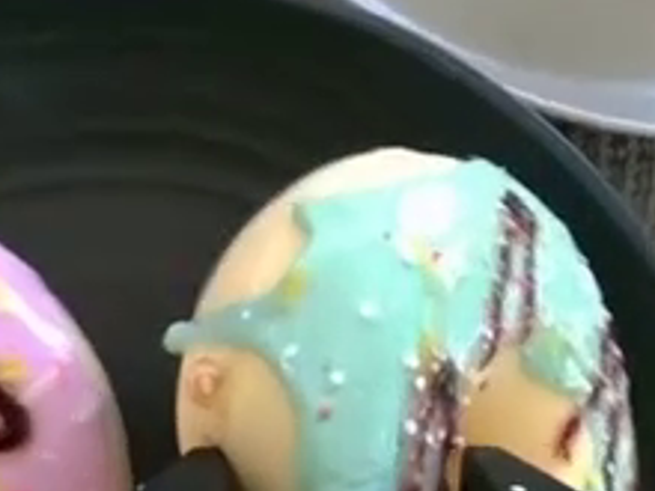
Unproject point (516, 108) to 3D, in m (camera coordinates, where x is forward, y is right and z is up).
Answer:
(0.152, 0.028, 0.020)

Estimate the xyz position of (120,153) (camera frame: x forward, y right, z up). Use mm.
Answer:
(153, -33, 15)

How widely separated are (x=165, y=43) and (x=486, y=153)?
0.173 feet

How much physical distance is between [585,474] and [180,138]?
8.2 centimetres

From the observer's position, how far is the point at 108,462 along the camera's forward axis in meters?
0.123

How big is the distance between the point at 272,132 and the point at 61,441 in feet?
0.207

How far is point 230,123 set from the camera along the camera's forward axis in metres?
0.156

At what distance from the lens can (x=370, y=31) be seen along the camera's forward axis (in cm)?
14.8

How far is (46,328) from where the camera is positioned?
12.2cm

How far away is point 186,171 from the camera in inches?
6.19

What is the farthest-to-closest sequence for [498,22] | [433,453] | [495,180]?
[498,22]
[495,180]
[433,453]

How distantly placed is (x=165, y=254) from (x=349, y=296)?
6.4 cm

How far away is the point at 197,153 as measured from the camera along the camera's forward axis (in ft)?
0.514

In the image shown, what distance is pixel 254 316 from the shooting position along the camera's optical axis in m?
0.100

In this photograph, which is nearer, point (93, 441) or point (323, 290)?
point (323, 290)

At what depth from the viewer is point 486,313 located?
0.346 ft

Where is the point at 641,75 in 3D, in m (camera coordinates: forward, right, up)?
(0.182, 0.056, 0.030)

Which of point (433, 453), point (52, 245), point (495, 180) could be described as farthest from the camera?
point (52, 245)

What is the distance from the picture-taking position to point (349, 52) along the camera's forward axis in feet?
0.491

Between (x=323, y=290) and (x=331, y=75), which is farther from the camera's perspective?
(x=331, y=75)

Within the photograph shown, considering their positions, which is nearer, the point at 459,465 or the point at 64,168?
the point at 459,465
